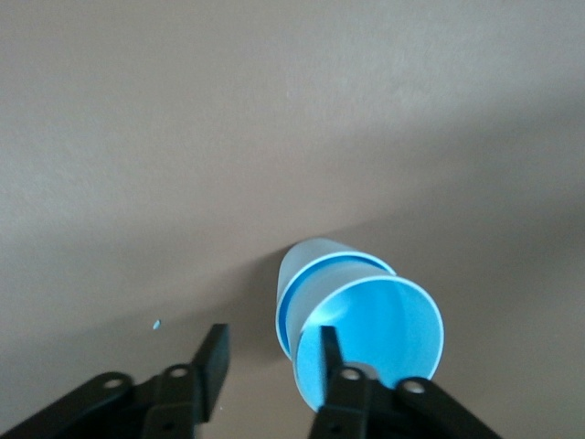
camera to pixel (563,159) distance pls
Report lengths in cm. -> 28.9 centimeters
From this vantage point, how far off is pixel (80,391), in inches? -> 4.1 inches
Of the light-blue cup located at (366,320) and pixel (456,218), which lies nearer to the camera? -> the light-blue cup located at (366,320)
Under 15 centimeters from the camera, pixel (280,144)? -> no
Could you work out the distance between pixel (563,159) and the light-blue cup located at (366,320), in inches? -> 8.6 inches
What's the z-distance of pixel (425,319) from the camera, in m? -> 0.182 meters
